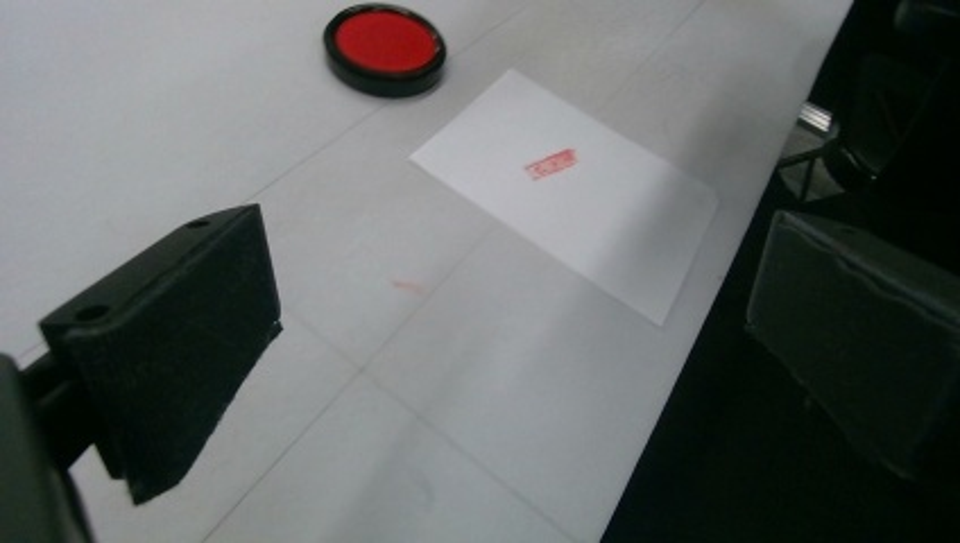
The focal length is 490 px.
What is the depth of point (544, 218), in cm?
24.9
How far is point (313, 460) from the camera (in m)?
0.170
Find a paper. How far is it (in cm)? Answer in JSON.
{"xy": [592, 197], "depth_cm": 26.2}
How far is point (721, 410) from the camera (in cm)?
21.8
